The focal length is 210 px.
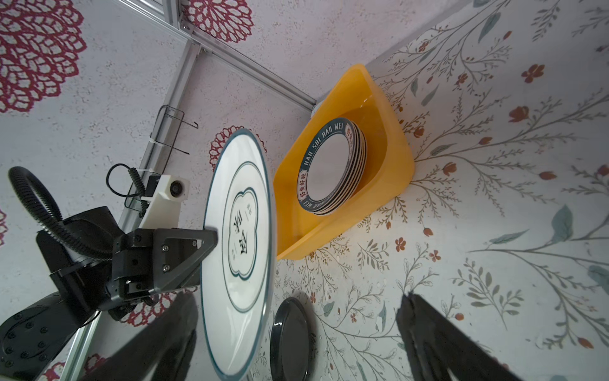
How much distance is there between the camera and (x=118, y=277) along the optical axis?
8.50 inches

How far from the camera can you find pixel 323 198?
0.378 m

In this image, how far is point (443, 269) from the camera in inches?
8.92

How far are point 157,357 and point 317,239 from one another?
30.3cm

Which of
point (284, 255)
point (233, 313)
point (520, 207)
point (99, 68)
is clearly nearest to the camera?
point (233, 313)

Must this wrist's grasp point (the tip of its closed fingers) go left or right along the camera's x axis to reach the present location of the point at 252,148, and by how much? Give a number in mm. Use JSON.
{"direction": "left", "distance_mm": 36}

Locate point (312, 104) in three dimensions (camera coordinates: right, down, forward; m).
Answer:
(0.034, -0.254, 0.720)

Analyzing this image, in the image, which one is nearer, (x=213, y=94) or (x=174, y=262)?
(x=174, y=262)

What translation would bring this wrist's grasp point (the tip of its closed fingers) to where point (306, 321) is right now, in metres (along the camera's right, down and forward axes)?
(0.008, 0.176, 0.283)

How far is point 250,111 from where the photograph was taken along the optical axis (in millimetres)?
656

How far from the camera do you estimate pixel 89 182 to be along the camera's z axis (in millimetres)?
482

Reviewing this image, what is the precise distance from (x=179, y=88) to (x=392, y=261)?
0.598m

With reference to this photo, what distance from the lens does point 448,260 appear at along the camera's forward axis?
0.225 meters

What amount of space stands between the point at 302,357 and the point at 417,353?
0.363 meters

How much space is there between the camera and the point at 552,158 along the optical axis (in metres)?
0.181

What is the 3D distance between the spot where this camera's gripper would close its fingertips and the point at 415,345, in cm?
4.9

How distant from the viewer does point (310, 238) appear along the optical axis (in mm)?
351

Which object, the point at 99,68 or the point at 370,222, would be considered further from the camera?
the point at 99,68

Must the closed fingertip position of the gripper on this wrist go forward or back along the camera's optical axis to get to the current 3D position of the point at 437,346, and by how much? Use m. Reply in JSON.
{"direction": "back", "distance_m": 0.021}

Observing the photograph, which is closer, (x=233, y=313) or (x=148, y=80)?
(x=233, y=313)

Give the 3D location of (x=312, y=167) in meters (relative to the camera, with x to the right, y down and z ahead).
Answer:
(0.021, -0.037, 0.468)

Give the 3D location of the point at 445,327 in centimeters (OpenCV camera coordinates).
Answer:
(4.9, 4.5, 7.2)

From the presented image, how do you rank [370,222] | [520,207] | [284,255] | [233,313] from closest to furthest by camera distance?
[233,313] → [520,207] → [370,222] → [284,255]

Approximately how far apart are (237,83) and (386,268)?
1.994 feet

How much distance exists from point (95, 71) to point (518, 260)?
0.786 meters

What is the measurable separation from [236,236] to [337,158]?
0.852 ft

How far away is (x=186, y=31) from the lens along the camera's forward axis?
1.779ft
